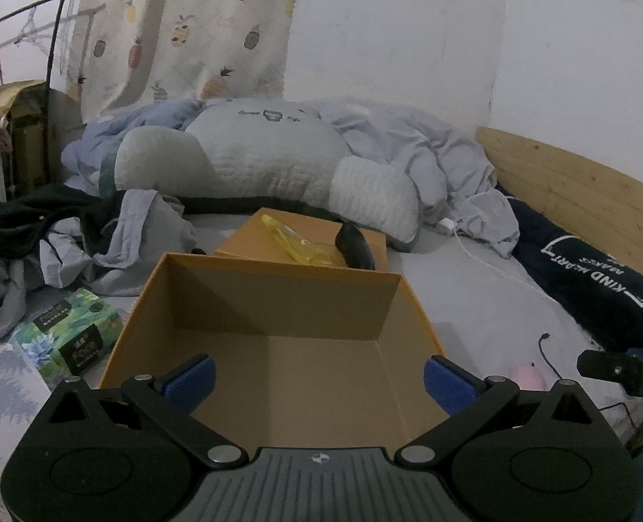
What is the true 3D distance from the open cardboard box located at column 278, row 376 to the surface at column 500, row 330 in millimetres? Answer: Approximately 395mm.
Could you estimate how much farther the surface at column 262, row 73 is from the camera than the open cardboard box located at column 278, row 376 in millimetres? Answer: Approximately 860mm.
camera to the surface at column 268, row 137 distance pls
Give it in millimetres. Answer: Approximately 716mm.
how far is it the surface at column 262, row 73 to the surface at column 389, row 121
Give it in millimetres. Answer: Approximately 595mm.
